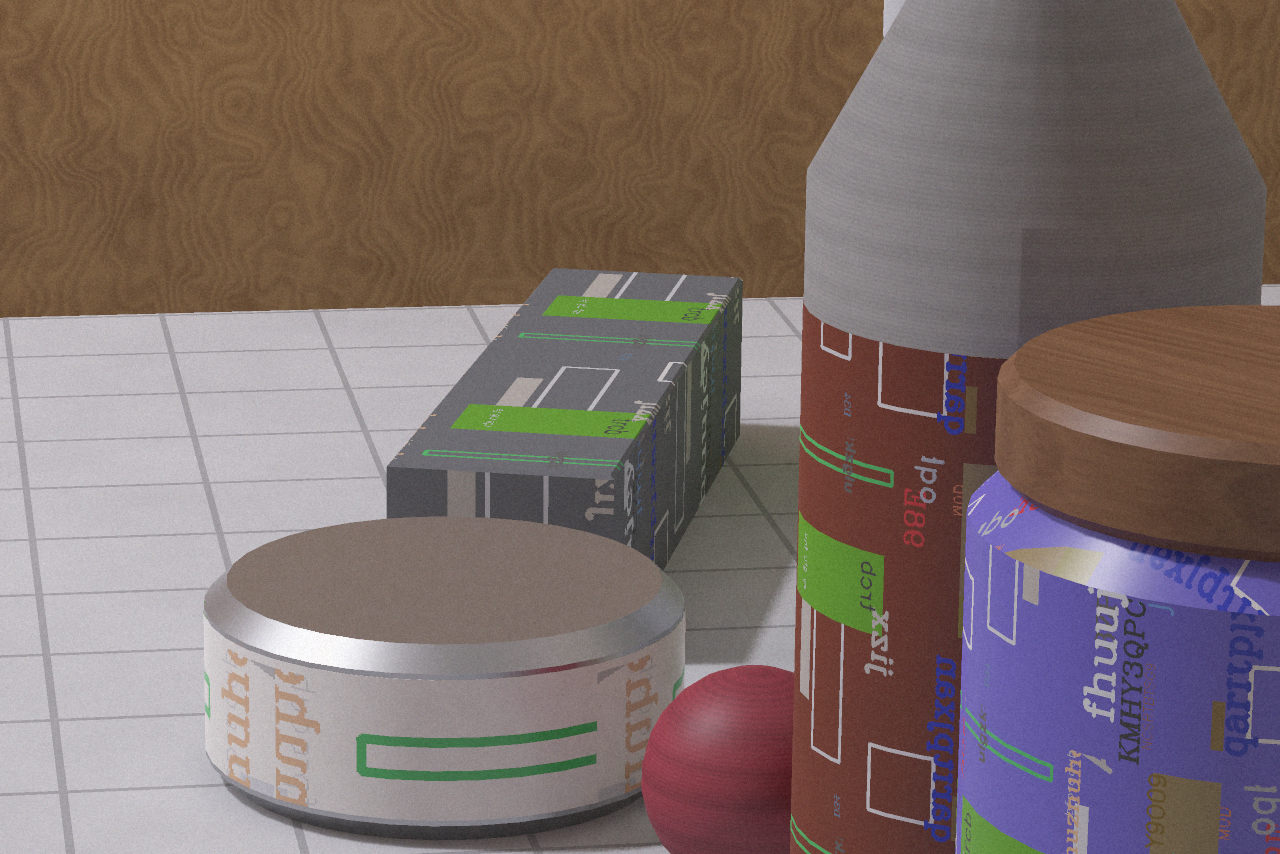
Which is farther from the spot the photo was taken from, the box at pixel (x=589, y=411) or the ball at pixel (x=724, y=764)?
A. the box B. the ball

A

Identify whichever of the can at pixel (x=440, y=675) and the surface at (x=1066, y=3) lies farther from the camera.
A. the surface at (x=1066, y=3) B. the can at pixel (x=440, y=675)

B

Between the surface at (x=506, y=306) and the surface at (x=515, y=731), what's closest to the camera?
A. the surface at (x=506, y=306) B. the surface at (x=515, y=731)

B

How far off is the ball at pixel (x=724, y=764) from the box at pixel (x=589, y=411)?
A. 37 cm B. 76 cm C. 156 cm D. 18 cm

D

